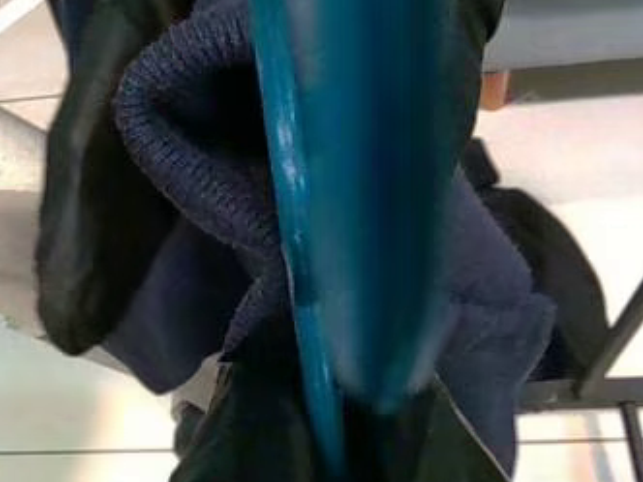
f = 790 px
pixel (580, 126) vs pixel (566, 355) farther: pixel (580, 126)
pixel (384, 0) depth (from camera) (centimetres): 7.4
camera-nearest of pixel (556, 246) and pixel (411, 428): pixel (411, 428)
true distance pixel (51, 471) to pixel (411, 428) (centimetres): 87.5
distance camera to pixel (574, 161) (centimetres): 93.9
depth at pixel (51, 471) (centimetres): 85.0
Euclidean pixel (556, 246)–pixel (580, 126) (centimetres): 18.4
